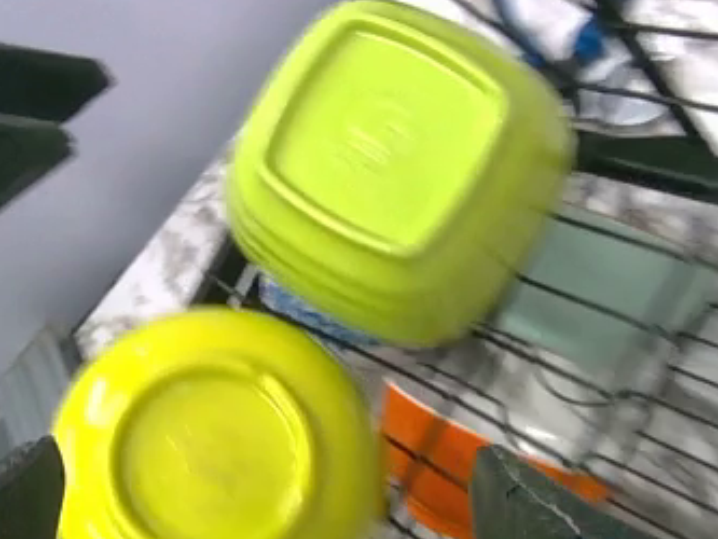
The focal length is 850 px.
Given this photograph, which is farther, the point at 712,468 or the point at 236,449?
the point at 712,468

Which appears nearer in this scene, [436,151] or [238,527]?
[238,527]

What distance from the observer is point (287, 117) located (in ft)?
0.825

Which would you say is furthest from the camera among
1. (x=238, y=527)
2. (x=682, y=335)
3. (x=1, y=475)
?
(x=682, y=335)

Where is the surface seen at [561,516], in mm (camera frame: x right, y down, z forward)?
(25, 31, 104)

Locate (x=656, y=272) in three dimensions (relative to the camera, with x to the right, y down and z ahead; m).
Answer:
(0.145, 0.002, 0.427)

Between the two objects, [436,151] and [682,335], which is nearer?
[436,151]

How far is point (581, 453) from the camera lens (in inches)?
17.74

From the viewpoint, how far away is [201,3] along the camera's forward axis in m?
0.722

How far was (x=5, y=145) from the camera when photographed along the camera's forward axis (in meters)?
0.263

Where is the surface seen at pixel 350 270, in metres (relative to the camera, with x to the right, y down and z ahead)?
(-0.003, 0.001, 0.247)

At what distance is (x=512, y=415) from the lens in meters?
0.483

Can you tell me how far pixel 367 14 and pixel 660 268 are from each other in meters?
0.239

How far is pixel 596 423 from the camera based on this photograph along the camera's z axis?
453 millimetres

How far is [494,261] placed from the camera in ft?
0.844

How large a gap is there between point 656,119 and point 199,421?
36.7cm

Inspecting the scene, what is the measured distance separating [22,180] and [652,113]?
367mm

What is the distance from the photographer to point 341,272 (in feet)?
0.814

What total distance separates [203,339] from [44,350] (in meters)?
0.631

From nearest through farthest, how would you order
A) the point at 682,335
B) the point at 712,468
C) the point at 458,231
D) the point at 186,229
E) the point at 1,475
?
the point at 1,475, the point at 458,231, the point at 712,468, the point at 682,335, the point at 186,229

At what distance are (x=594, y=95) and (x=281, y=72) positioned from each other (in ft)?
1.051

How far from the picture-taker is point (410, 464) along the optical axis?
0.381m

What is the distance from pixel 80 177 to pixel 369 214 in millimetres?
575
